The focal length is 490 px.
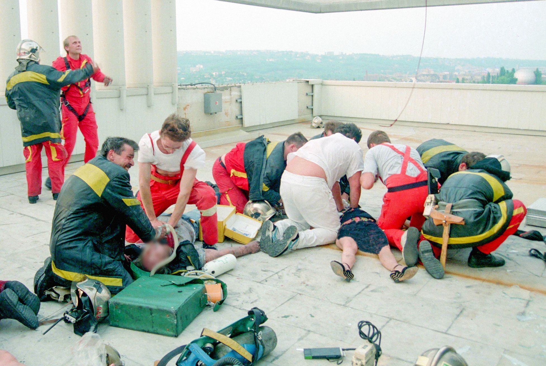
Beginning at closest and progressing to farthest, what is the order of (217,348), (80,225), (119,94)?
(217,348), (80,225), (119,94)

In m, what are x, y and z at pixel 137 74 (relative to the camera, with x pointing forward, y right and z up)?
(8.98, -2.49, 1.99)

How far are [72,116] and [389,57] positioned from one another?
36.9ft

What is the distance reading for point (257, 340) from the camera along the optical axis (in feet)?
8.45

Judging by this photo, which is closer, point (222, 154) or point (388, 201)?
point (388, 201)

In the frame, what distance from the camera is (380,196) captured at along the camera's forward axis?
642 centimetres

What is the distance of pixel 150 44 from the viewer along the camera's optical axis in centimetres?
907

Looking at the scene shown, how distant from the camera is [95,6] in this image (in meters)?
8.18

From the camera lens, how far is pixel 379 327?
3049mm

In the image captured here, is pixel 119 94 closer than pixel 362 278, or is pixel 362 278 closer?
pixel 362 278

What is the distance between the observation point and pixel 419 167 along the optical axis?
14.1ft

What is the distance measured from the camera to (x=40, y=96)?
5.65m

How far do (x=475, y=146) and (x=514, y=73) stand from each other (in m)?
3.12

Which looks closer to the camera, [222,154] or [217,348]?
[217,348]

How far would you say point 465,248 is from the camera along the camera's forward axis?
4074 millimetres

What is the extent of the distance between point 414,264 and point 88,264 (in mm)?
2462

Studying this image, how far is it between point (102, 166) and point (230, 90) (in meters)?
8.23

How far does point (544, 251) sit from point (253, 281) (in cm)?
272

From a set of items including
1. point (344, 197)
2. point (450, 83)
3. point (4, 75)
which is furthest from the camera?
point (450, 83)

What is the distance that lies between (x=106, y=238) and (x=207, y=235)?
4.39 feet

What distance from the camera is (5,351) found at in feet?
8.29

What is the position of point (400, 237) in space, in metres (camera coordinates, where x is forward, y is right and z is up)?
(4.23, 1.10, -0.47)

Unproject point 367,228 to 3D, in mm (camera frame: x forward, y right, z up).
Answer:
(4293, 824, -403)
